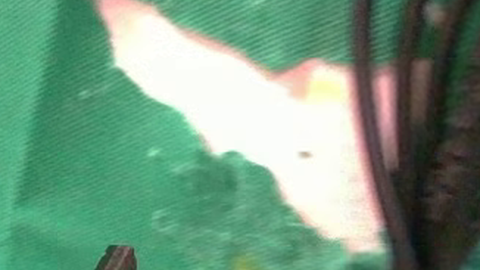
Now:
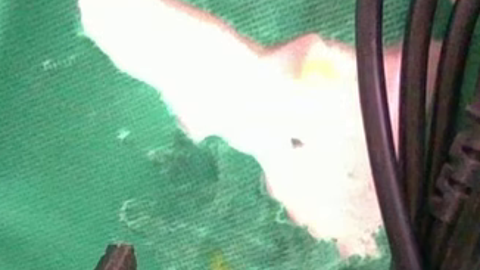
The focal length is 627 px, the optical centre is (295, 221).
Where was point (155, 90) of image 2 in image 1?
[179, 113]
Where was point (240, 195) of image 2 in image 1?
[257, 203]
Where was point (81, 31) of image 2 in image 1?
[114, 64]
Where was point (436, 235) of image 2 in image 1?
[428, 232]
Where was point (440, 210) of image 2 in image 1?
[430, 209]
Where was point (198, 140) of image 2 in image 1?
[219, 156]
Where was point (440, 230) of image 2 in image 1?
[432, 228]
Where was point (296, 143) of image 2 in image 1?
[305, 155]
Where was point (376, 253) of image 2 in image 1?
[379, 249]
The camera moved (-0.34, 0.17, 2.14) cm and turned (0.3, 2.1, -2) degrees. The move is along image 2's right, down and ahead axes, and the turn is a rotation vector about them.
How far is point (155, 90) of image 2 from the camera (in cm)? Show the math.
Same point in image 1: (179, 113)
Lens distortion: small
Corrected for the turn = (179, 113) rotated by (-0.3, -2.1, 2) degrees = (159, 111)
Shift in y = 111 - 90 = 21 px
Pixels from centre = 111 - 221 = -110 px
Depth = (focal length * move down - pixels from centre * move ahead) / shift = (627 * 0.17 - (-110) * 2.14) / 21 = (106.59 - (-235.4)) / 21 = 341.99 / 21 = 16.3 cm
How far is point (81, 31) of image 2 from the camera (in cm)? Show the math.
Same point in image 1: (114, 64)
Lens distortion: small
Corrected for the turn = (114, 64) rotated by (-0.3, -2.1, 2) degrees = (95, 59)
Shift in y = 59 - 31 = 28 px
Pixels from centre = 59 - 221 = -162 px
Depth = (focal length * move down - pixels from centre * move ahead) / shift = (627 * 0.17 - (-162) * 2.14) / 28 = (106.59 - (-346.68)) / 28 = 453.27 / 28 = 16.2 cm
